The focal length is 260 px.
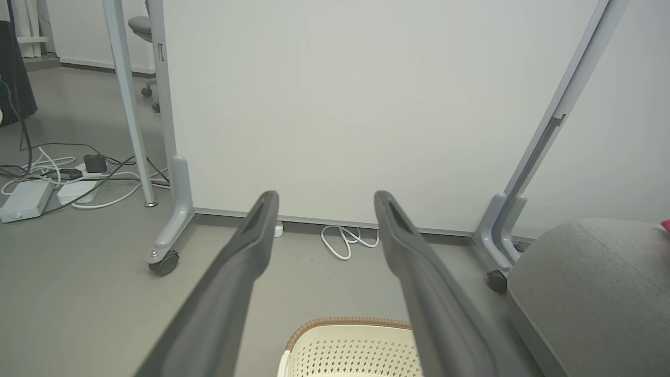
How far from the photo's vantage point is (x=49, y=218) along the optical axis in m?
0.728

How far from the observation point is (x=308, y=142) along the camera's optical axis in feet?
2.239

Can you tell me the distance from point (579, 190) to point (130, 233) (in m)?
1.421

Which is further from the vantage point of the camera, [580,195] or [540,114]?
[580,195]

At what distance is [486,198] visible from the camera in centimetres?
81.0

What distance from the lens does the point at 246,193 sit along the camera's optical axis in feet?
2.458

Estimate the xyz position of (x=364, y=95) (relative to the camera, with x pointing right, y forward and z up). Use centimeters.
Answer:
(7.4, 63.0, 21.3)

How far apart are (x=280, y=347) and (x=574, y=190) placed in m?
1.003

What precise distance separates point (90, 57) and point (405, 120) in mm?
2789

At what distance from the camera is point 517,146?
28.58 inches

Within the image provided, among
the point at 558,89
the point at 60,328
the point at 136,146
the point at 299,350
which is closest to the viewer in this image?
the point at 299,350

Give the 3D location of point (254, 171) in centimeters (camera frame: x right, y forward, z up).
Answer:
(-22.3, 71.6, 2.7)

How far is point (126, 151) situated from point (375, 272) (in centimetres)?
123.8

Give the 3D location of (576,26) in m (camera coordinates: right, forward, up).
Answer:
(0.581, 0.577, 0.370)

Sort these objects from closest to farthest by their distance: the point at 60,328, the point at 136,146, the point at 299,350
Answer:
1. the point at 299,350
2. the point at 60,328
3. the point at 136,146

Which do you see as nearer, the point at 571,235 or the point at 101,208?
the point at 571,235

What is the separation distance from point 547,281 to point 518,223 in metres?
0.415

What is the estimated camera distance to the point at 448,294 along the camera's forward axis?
0.061 metres

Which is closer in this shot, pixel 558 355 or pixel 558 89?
pixel 558 355

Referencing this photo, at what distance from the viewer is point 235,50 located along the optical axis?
0.566 meters

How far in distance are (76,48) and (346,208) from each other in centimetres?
274.9

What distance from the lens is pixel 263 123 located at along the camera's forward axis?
65.1cm

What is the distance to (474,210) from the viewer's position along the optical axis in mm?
831
